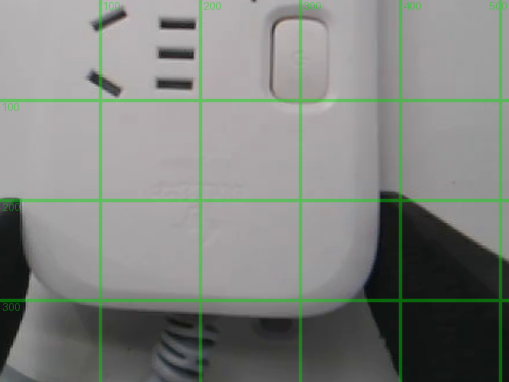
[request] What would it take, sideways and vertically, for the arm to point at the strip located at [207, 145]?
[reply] 1 mm right; 26 mm up
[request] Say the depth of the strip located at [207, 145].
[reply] 110 mm
